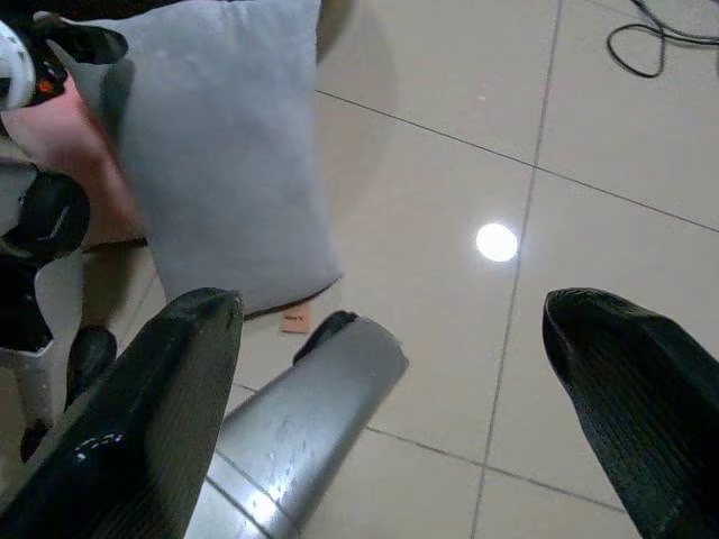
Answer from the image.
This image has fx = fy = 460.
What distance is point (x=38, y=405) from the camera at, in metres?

Around 0.534 metres.

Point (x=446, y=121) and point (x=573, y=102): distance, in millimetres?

The distance is about 292 millimetres.

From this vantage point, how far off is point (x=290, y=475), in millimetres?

It's roughly 197 millimetres from the lens.

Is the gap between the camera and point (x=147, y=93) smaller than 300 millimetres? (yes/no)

no

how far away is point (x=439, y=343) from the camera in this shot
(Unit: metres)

0.720 metres.

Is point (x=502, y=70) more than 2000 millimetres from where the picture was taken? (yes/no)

no

